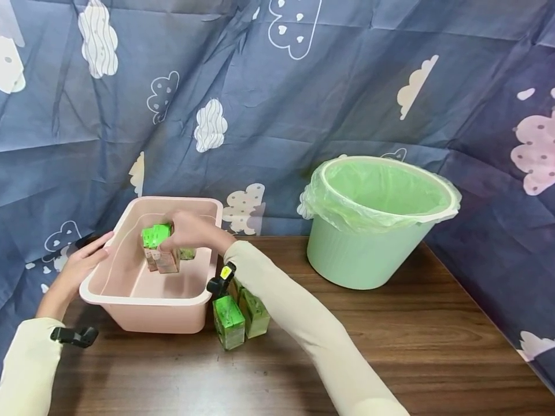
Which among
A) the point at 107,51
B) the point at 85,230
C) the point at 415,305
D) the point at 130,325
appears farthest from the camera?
the point at 415,305

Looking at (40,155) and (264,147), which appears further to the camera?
(264,147)

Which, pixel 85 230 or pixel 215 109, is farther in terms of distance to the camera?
pixel 85 230

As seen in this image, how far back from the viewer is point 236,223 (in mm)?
794

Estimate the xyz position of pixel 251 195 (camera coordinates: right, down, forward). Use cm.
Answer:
(-6.9, -3.7, 73.5)

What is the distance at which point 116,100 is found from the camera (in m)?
0.472

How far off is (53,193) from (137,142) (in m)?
0.224

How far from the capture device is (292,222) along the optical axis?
2.712ft

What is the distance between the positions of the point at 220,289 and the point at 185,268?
0.957ft

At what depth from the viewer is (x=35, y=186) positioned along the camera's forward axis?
0.478 metres

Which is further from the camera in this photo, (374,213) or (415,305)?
(415,305)

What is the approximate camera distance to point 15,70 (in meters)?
0.388

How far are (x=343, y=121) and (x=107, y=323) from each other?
0.706m

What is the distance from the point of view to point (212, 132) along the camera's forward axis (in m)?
0.592

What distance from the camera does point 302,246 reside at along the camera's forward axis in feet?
2.676

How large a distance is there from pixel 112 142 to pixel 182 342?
47.4cm

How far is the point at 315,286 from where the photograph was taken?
0.704 m

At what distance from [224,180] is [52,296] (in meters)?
0.440

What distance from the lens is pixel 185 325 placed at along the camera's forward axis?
1.767 feet

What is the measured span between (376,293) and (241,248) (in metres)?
0.438

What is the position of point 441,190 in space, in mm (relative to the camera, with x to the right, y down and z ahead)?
(338, -41, 637)

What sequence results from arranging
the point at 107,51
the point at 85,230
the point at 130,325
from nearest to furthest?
the point at 107,51, the point at 130,325, the point at 85,230

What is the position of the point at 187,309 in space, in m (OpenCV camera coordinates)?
(-0.177, 0.223, 0.522)
